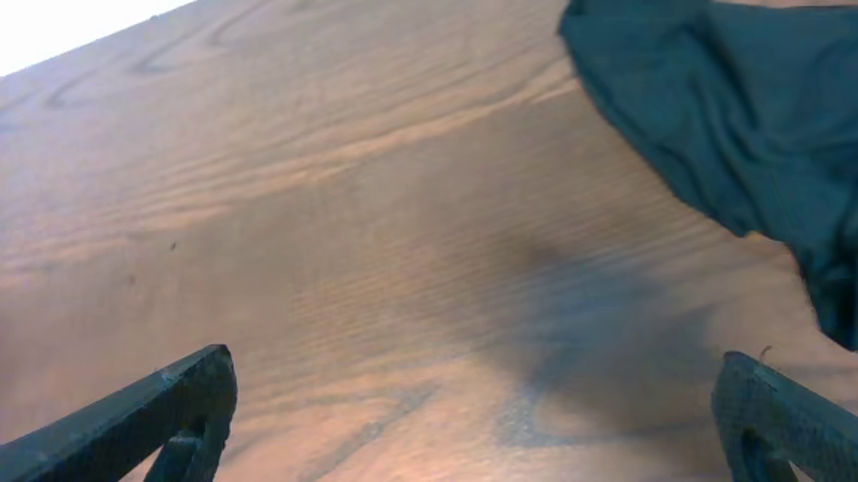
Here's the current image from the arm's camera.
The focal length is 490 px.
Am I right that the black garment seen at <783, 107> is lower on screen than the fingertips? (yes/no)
no
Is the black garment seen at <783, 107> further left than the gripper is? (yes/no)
no
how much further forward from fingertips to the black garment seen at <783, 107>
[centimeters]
19.5 centimeters
